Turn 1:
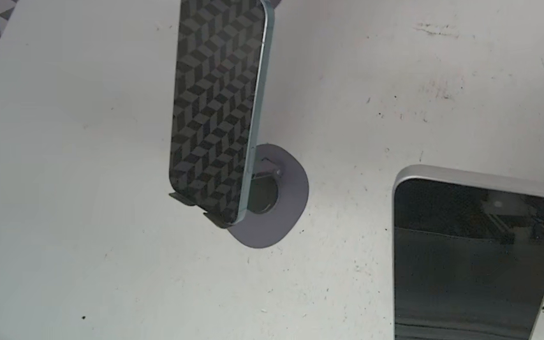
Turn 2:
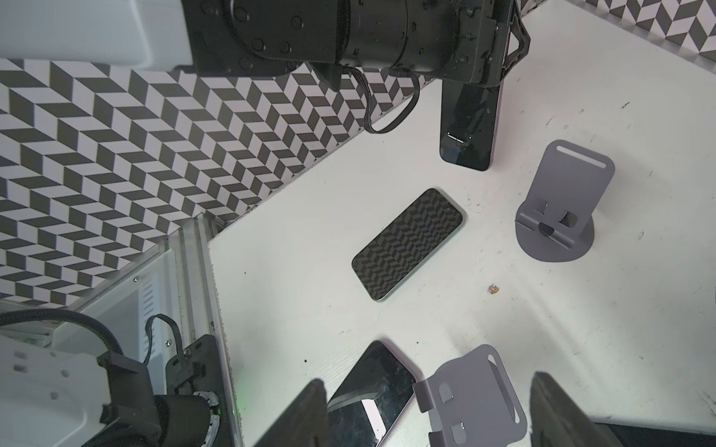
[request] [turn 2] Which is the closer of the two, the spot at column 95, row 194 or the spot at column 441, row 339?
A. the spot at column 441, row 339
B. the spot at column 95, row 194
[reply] A.
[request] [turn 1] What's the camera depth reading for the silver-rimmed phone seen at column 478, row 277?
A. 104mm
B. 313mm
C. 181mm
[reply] C.
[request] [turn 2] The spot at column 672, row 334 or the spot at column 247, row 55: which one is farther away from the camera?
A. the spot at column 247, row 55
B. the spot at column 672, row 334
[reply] B.
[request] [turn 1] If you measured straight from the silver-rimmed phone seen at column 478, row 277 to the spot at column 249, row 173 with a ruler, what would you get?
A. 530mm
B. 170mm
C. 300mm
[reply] B.
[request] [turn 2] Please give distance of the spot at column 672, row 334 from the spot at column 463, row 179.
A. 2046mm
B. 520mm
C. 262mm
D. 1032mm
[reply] C.
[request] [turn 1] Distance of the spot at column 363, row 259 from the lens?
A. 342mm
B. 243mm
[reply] A.
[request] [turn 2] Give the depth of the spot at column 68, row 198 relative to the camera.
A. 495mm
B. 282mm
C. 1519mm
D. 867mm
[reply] A.
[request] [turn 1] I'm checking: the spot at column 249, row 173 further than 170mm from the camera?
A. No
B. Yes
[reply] B.
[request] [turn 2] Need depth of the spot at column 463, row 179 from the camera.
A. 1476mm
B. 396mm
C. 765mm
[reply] B.
